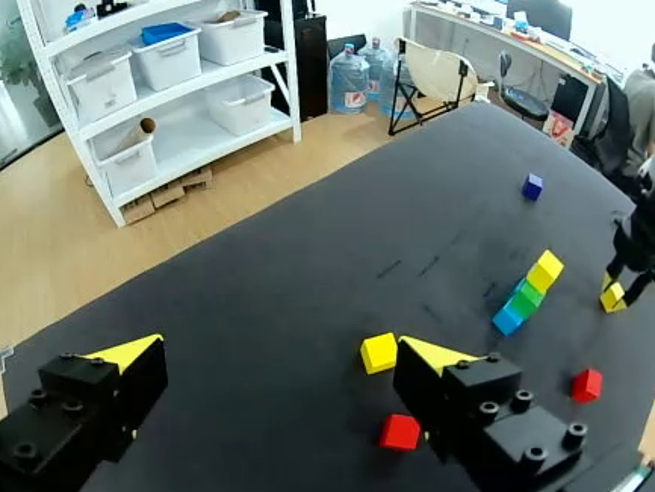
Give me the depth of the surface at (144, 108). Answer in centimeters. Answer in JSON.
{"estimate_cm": 107.2}

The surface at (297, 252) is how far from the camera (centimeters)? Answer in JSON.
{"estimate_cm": 40.4}

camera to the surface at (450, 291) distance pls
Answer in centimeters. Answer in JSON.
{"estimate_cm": 37.5}

